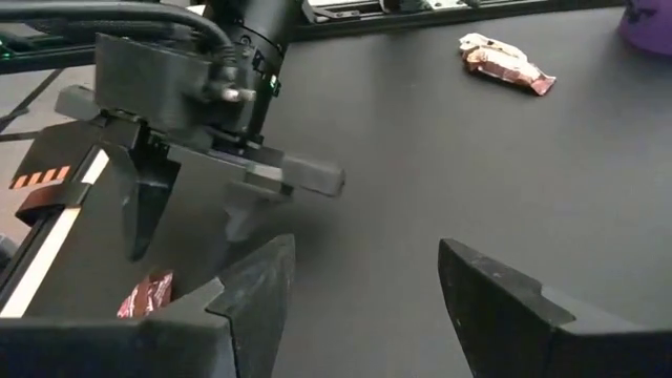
In the direction the gripper is pointing, how far off is the white bar at (17,305), in mm? A rough figure will do. Return JSON.
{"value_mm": 97}
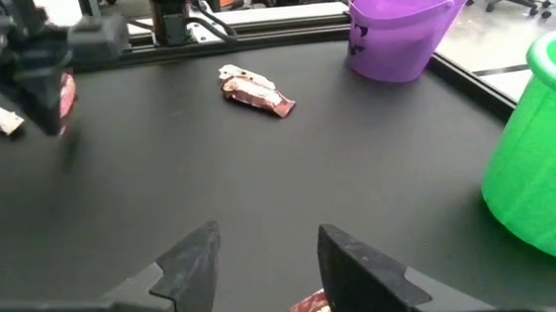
In the direction the gripper is pointing, how far off is the green bucket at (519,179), in mm? A rough figure will do. Return JSON.
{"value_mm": 138}
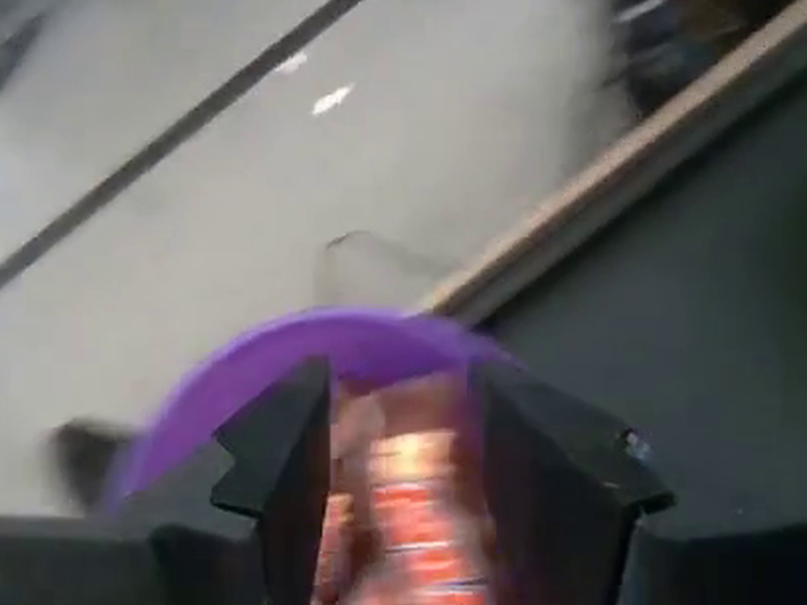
In the direction the gripper is pointing, how far off is the purple bucket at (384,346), in mm? A rough figure will do. Return JSON.
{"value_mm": 84}
